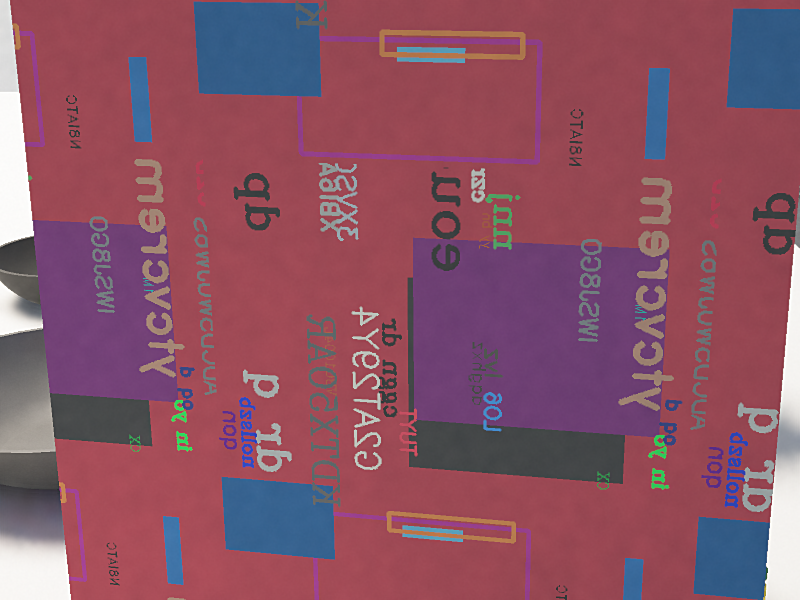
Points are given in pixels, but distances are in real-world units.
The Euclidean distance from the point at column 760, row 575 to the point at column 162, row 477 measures 7.2 in.
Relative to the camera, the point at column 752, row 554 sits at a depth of 15.3 in.
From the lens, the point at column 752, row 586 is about 15.4 in away.
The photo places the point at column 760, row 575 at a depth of 15.4 in.
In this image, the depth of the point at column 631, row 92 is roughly 13.9 in.
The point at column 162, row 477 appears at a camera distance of 16.6 in.
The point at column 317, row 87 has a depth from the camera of 14.6 in.
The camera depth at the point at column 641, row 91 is 13.9 in.
